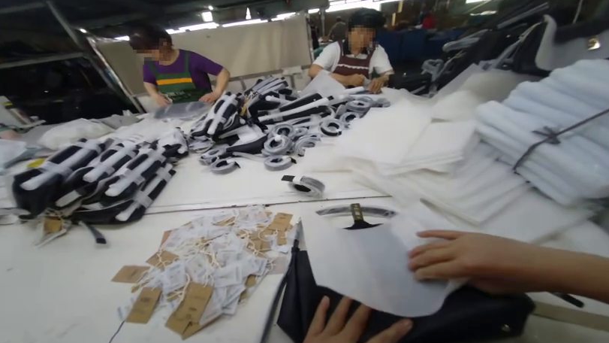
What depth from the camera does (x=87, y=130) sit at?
1181mm

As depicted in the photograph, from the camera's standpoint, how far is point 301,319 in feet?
1.048

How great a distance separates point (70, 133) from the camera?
1.131 metres

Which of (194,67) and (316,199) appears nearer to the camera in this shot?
(316,199)

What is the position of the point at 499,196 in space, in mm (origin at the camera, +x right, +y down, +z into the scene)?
(397, 67, 494)

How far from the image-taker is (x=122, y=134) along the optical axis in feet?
4.054

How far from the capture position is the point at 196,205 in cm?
63.7

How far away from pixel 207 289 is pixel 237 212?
0.237 metres

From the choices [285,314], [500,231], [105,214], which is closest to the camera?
[285,314]

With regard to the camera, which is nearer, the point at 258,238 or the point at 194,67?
the point at 258,238

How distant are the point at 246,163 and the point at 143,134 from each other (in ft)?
2.553

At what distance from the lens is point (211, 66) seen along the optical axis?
1518mm

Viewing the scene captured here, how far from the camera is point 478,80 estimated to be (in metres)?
0.807

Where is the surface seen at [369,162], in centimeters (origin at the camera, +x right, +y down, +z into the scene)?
(16.2, -2.8, 59.6)

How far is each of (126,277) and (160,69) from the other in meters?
1.602

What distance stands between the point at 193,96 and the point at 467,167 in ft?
5.408

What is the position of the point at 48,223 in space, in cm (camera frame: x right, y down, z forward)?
(-69.4, 18.5, 59.3)

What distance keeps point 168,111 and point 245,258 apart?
153.3 centimetres

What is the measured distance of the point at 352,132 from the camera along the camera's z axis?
70.5cm

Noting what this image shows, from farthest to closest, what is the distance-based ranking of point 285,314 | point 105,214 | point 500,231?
point 105,214 → point 500,231 → point 285,314

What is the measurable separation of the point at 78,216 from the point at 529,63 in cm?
138.2

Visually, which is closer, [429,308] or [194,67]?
[429,308]

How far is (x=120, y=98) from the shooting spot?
8.335 feet
